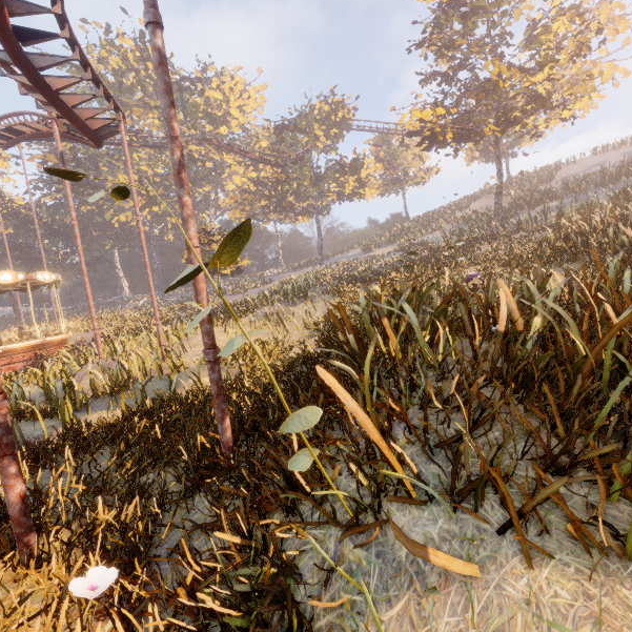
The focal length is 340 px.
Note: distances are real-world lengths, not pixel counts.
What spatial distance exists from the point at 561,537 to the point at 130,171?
15.0m

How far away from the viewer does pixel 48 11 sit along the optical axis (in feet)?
24.2

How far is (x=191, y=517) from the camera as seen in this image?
12.8 feet

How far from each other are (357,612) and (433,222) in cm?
4558

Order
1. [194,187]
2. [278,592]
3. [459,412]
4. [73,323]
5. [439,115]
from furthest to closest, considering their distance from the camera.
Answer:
[194,187]
[73,323]
[439,115]
[459,412]
[278,592]

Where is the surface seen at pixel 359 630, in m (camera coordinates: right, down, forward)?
(0.23, 1.66, 1.80)

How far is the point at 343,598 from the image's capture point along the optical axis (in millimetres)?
1748

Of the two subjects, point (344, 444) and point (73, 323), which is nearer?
point (344, 444)

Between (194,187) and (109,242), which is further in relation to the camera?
(109,242)

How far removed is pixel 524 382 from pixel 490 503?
159 cm

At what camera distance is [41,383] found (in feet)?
42.1

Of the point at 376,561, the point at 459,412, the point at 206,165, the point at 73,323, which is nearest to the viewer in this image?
the point at 376,561

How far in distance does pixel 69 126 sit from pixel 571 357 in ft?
54.6

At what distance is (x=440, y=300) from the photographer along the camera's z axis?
30.3 ft

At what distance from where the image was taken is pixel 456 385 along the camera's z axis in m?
3.07

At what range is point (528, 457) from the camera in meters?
2.17

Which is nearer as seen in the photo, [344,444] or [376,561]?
[376,561]

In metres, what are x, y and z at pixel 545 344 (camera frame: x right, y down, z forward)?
(2.52, 0.31, 3.70)

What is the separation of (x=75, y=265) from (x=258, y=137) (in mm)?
34635

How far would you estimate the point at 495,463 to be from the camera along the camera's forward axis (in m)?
2.02

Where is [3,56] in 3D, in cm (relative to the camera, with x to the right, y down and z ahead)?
(-785, -653, 838)

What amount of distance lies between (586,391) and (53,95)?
1351 centimetres

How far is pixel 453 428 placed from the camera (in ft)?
8.10
